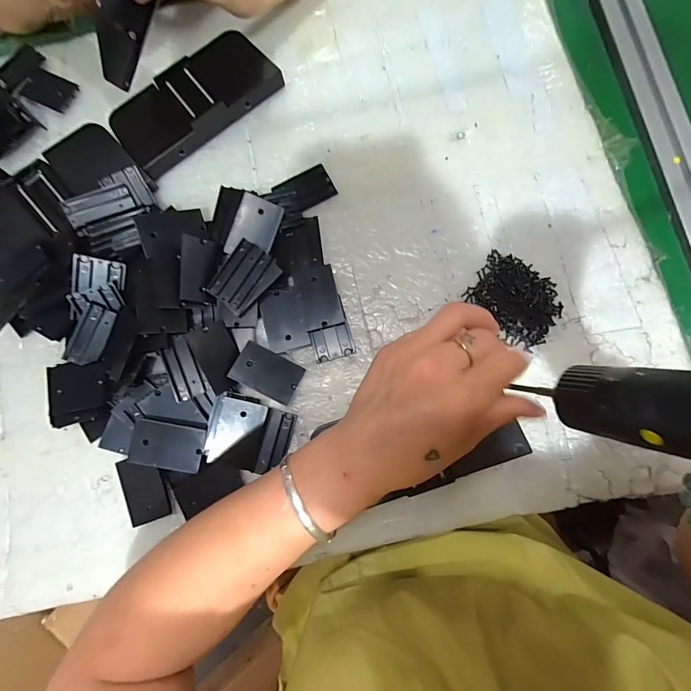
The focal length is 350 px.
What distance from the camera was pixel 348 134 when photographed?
348mm

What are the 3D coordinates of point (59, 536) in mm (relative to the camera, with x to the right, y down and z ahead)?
(-245, 163, 302)

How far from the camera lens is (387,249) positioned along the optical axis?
327mm

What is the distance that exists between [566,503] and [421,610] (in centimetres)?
15.3

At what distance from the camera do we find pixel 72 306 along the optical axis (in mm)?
291

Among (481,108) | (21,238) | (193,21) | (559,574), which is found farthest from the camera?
(193,21)

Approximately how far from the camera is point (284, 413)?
30.6 centimetres

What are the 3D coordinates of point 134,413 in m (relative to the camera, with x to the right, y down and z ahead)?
(-0.174, 0.056, 0.292)

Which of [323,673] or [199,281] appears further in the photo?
[199,281]

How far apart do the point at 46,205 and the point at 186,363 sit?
0.199 meters

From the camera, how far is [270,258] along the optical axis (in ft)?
0.985

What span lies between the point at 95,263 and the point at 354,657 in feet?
1.092

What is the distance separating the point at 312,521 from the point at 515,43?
18.47 inches

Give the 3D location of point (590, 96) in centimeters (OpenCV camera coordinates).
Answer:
(24.1, -24.4, 34.7)

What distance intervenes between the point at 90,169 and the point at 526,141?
1.330 feet

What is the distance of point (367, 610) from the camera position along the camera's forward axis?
233 millimetres

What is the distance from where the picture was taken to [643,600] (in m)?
0.230

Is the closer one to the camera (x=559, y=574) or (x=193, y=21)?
(x=559, y=574)

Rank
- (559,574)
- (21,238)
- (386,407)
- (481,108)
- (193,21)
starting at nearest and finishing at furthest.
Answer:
(386,407)
(559,574)
(21,238)
(481,108)
(193,21)

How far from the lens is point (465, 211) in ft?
1.079

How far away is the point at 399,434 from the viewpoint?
186 millimetres

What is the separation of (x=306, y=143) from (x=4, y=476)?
16.24 inches
